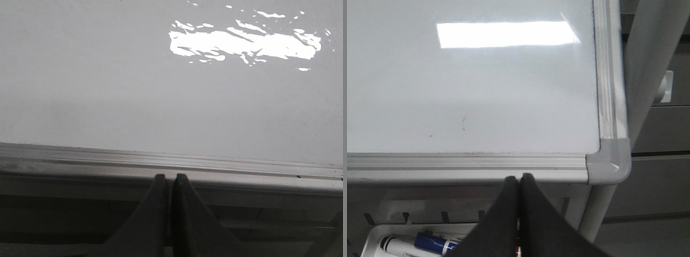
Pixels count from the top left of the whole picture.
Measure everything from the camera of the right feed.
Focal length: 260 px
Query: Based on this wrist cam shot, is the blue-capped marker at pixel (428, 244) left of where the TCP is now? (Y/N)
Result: Y
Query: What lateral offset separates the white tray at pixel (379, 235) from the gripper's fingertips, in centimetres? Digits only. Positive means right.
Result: -15.9
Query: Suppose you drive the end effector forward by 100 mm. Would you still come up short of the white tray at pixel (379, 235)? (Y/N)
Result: Y
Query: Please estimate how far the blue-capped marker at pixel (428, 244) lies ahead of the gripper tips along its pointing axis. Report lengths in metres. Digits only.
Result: 0.130
